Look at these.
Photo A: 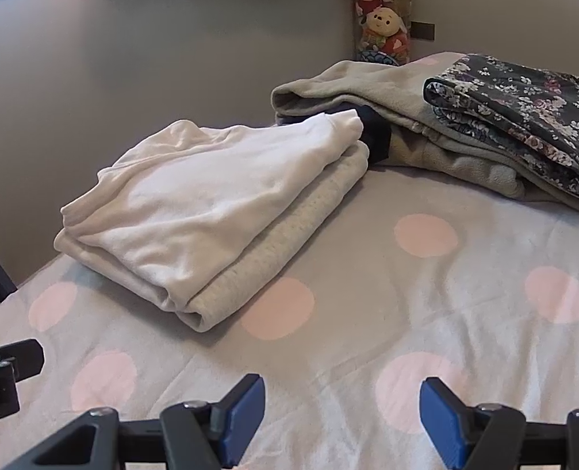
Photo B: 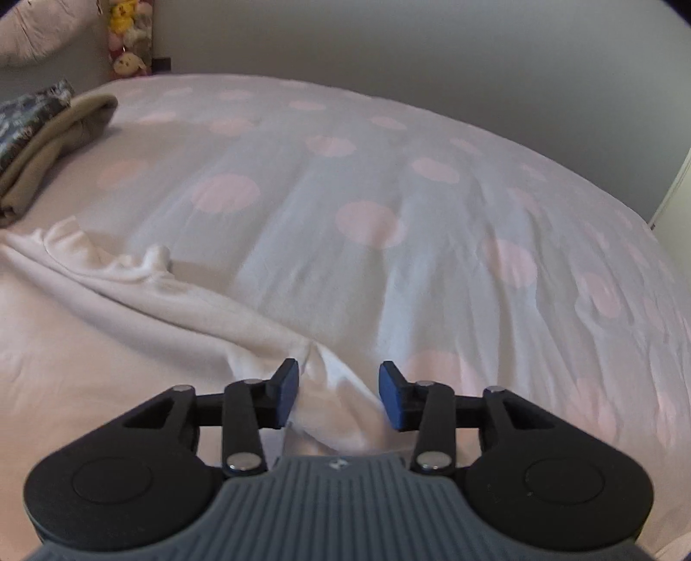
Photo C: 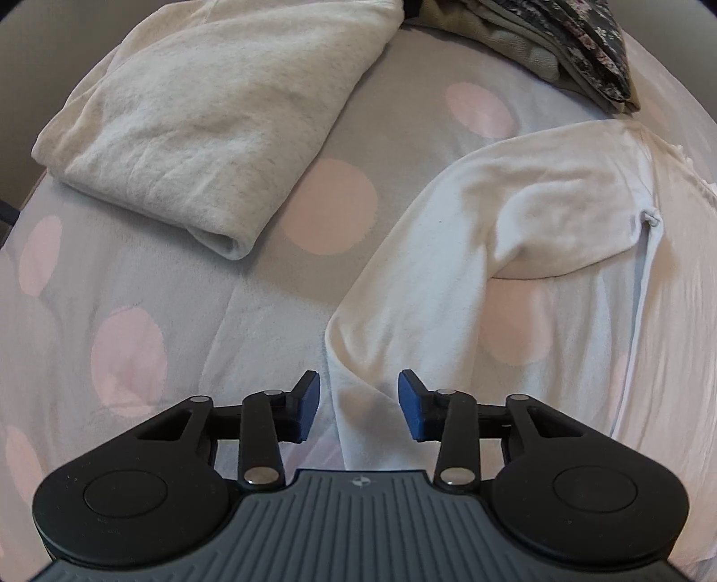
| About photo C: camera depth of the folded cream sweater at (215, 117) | 160 millimetres. |
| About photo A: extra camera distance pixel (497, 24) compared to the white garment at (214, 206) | 1186 millimetres. |
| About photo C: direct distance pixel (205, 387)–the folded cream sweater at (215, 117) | 159 millimetres. |
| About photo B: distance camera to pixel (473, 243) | 314 millimetres. |
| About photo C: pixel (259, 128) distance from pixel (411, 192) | 110 millimetres. |
